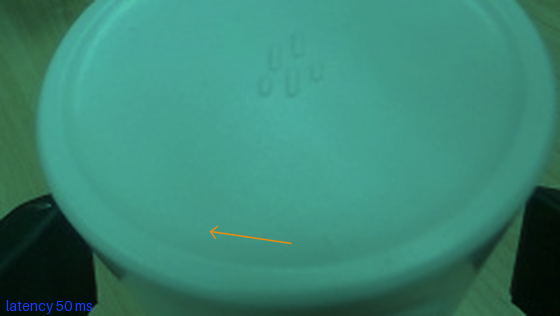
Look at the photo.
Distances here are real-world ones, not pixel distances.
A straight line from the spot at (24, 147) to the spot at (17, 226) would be 174mm long.
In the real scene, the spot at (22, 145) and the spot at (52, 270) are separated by 176mm, point to point.
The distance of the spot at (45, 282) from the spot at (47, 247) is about 5mm.
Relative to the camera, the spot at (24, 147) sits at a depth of 228mm.
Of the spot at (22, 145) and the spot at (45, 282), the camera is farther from the spot at (22, 145).
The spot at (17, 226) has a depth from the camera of 74mm.
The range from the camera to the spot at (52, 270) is 76mm.
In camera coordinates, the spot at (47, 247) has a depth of 74mm.
